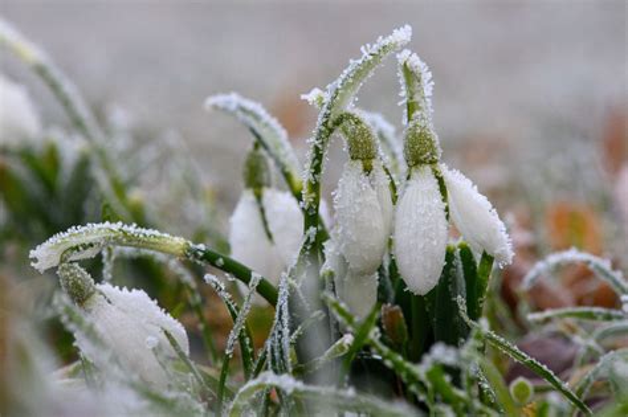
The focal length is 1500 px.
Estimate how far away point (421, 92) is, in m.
0.228
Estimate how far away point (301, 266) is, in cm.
23.2
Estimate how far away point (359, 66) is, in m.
0.224
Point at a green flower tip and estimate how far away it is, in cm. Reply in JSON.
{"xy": [358, 138], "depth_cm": 22.0}
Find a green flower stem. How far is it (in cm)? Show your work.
Position in the image: (331, 123)
Opposite edges: (302, 250), (395, 31)
Size in pixels = sqrt((395 - 302)^2 + (250 - 31)^2) = 238 px
Actual size ≈ 3.6 cm
Distance = focal length * actual size / size in pixels = 1500 * 3.6 / 238 = 22.7 cm
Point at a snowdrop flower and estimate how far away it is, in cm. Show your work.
Position in the image: (433, 195)
Opposite edges: (407, 52), (436, 282)
Size in pixels = sqrt((436 - 407)^2 + (282 - 52)^2) = 232 px
Actual size ≈ 3.4 cm
Distance = focal length * actual size / size in pixels = 1500 * 3.4 / 232 = 22.0 cm
